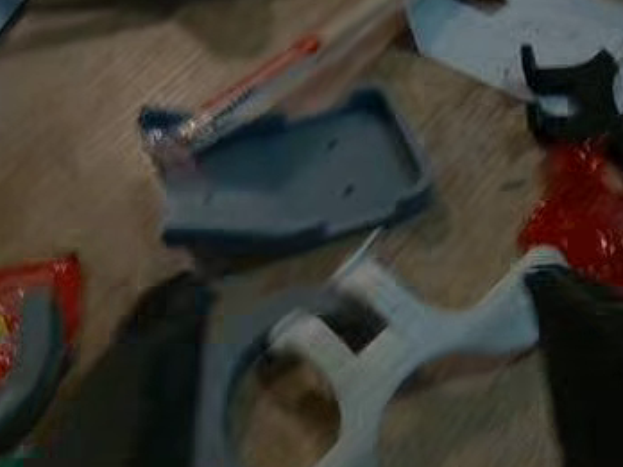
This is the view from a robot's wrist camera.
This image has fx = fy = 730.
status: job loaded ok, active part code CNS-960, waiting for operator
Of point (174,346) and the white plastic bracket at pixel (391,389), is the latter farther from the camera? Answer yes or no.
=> yes
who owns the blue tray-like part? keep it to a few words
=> can't tell from the photo
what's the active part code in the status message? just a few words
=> CNS-960
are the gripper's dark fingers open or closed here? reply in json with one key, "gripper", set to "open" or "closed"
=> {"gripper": "open"}
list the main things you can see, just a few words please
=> blue tray-like part, white curved part, black clip-like piece, shiny red items, thin orange-red stick
